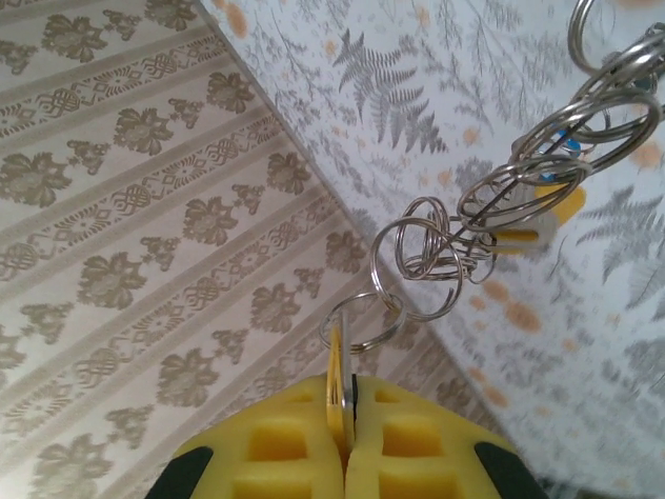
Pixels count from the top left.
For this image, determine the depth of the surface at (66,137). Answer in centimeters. From the lens, the surface at (66,137) is about 48.1 cm away.
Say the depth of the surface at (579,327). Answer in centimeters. From where the picture was taken, the surface at (579,327) is about 40.5 cm away.
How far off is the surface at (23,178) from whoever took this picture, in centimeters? Relative to the camera, the surface at (23,178) sits at a depth of 45.3 cm.
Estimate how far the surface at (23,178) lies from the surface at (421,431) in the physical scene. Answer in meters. The actual distance between the surface at (421,431) and the surface at (23,178) is close to 0.536 m.
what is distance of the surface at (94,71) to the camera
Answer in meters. The surface at (94,71) sits 0.512 m from the camera.
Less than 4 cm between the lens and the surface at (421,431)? no
